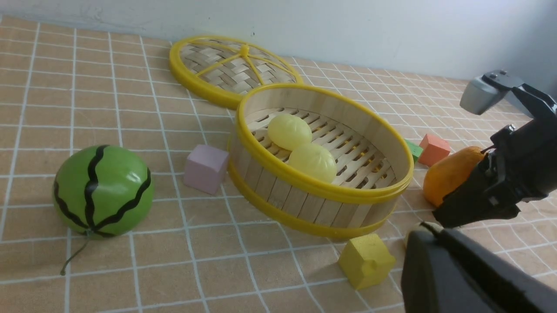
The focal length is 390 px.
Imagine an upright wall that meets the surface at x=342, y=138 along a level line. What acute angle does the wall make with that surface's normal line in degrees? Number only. 1
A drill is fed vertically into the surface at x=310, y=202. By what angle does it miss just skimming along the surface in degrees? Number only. 1
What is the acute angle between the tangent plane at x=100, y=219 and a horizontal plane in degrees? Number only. 77
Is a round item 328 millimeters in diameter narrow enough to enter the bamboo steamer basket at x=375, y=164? No
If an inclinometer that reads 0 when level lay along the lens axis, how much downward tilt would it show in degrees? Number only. 34
